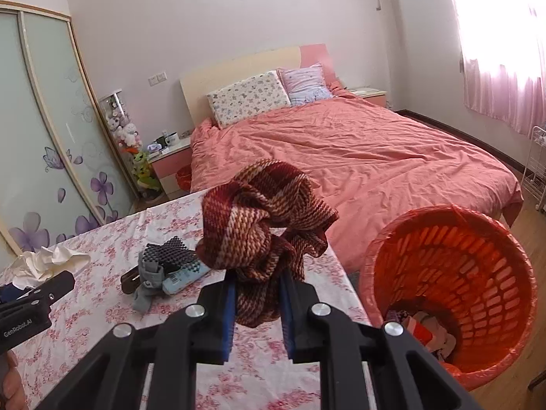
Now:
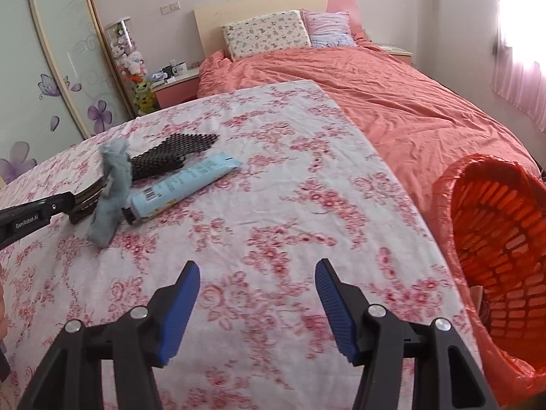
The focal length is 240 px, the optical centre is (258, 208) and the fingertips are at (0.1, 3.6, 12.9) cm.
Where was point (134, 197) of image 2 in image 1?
[163, 282]
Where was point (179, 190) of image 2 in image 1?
[192, 275]
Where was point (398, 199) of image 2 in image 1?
[330, 267]
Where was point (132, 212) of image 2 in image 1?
[163, 290]
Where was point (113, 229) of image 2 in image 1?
[150, 302]
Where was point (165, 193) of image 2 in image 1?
[184, 278]
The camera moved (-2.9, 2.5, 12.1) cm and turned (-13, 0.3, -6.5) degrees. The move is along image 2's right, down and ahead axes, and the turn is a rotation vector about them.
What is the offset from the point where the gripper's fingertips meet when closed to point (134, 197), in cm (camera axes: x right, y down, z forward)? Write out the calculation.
In image 1: (163, 282)
Lens distortion: too large to triangulate
Depth by eye ≈ 18.3 cm
Right of the camera ≈ -10.4 cm
Down from the camera ≈ -0.9 cm
Offset = (right, down, depth) - fingertips = (-10.4, -0.9, 18.3) - (0.1, 3.6, 12.9) = (-10.5, -4.5, 5.4) cm
Would the fingertips close on that exact spot? no
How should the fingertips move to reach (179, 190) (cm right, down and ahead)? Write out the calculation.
In image 1: (192, 275)
Lens distortion: too large to triangulate
Depth by eye ≈ 19.6 cm
Right of the camera ≈ -6.7 cm
Down from the camera ≈ -1.5 cm
Offset = (right, down, depth) - fingertips = (-6.7, -1.5, 19.6) - (0.1, 3.6, 12.9) = (-6.8, -5.1, 6.7) cm
Would the fingertips close on that exact spot? no
